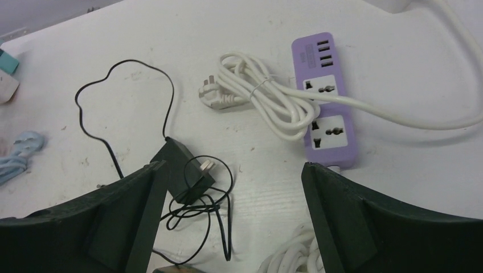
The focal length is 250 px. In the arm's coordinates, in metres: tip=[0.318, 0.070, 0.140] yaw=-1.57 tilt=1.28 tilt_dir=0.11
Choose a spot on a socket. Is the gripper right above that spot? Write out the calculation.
Socket: at (329, 139)
Where the gripper would land: (277, 198)
Offset right in the image ~ 0.061 m
Offset up in the image ~ 0.052 m
Image right, in the arm's axes = (cos(yaw), sin(yaw)) = (cos(-1.57), sin(-1.57)) = (0.001, -1.000)
Image up, in the arm's axes = (-sin(yaw), cos(yaw)) = (1.000, 0.001)
Move = offset right * image right + offset up * image up = 0.061 * (0.001, -1.000) + 0.052 * (1.000, 0.001) = (0.052, -0.061) m
Target = tip + move = (0.318, 0.070) + (0.052, -0.061) = (0.370, 0.009) m
Length of the move = sqrt(0.052**2 + (-0.061)**2) = 0.080 m
Lined up (within 0.02 m)? 0.080 >= 0.02, so no
